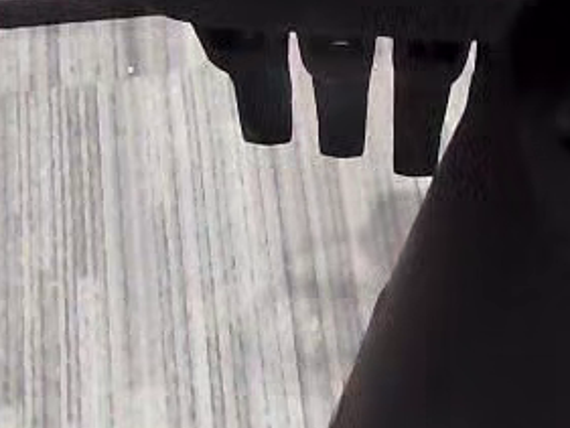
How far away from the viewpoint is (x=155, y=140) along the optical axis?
644 mm

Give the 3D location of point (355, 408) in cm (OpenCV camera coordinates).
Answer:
(1.0, 2.8, 8.7)

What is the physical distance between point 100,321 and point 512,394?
1.899ft

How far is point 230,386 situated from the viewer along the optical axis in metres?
0.58

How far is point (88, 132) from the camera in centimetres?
65.5

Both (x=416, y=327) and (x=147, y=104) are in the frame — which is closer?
(x=416, y=327)

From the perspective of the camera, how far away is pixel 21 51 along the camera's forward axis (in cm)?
68.7

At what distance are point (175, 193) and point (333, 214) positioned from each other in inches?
6.04

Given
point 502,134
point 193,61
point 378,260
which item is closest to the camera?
point 502,134

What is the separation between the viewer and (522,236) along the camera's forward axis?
0.06m

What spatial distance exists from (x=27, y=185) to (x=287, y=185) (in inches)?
9.57

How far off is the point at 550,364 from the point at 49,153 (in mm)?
648

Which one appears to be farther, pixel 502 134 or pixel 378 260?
pixel 378 260

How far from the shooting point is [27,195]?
0.65 m

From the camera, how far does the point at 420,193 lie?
1.944ft

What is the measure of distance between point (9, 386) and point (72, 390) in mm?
53

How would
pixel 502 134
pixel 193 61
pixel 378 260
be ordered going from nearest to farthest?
1. pixel 502 134
2. pixel 378 260
3. pixel 193 61

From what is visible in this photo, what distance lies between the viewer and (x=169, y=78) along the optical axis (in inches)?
25.95

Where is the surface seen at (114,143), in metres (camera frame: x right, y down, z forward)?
(-0.162, -0.071, 0.649)

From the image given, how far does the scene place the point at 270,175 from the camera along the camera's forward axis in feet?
2.03

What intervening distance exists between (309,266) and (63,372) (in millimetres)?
230

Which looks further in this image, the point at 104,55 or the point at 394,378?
the point at 104,55

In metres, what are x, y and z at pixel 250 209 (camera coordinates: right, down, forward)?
(-0.032, -0.005, 0.613)
